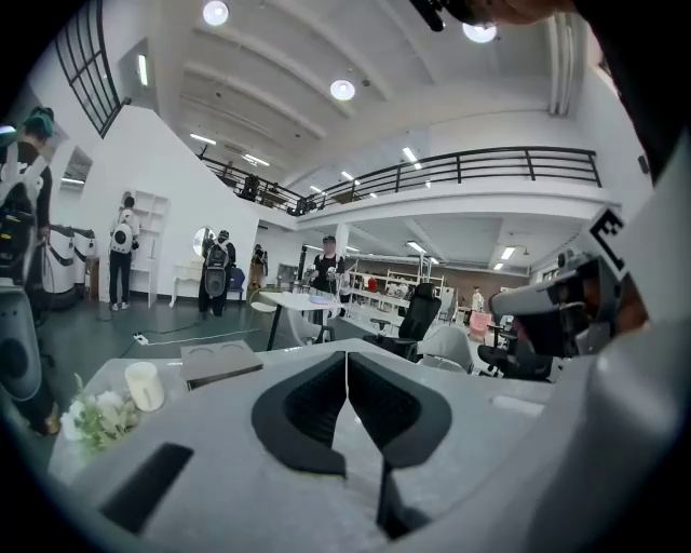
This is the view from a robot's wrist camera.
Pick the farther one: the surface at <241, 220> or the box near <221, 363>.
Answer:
The surface at <241, 220>
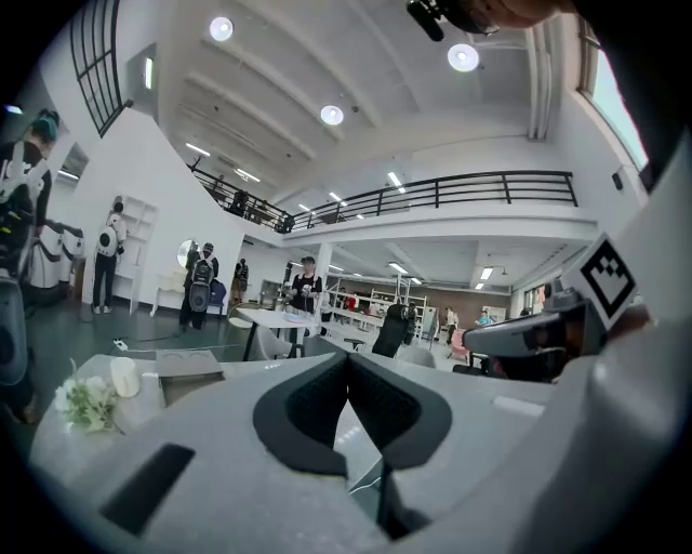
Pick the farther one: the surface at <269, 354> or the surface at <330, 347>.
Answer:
The surface at <330, 347>
